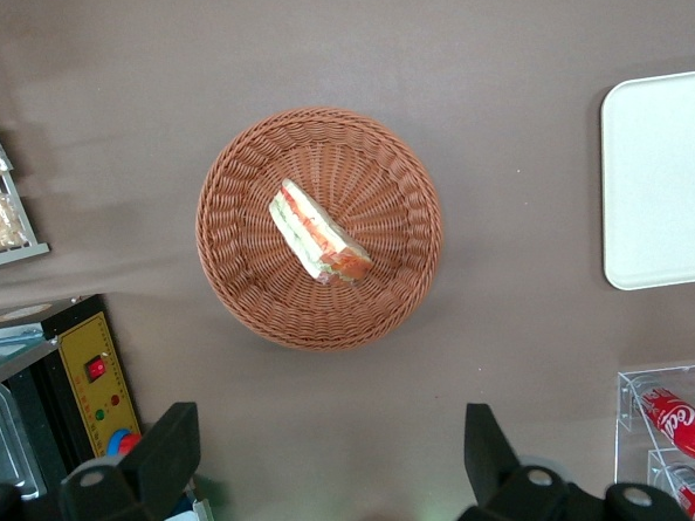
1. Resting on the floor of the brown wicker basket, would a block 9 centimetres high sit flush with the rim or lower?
No.
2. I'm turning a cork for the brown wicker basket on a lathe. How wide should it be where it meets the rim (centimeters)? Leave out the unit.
27
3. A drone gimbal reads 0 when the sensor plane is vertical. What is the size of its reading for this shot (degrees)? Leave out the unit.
77
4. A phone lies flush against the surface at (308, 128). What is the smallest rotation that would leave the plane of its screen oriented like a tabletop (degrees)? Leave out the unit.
59
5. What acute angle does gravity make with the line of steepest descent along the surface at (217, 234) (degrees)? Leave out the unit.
35
